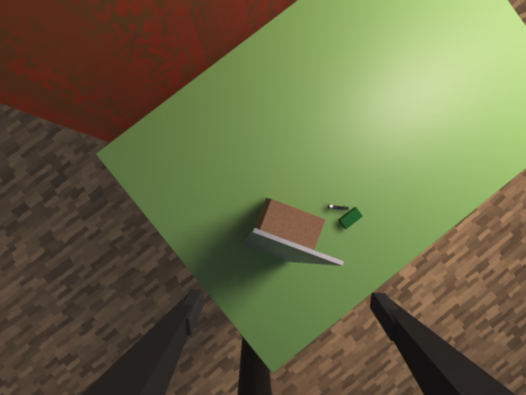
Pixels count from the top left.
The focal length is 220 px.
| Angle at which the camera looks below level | 88° |
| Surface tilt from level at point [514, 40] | 0° |
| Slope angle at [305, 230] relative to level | 0° |
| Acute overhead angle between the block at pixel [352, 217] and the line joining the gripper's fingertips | 38° |
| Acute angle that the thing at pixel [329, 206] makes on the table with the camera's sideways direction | 5° |
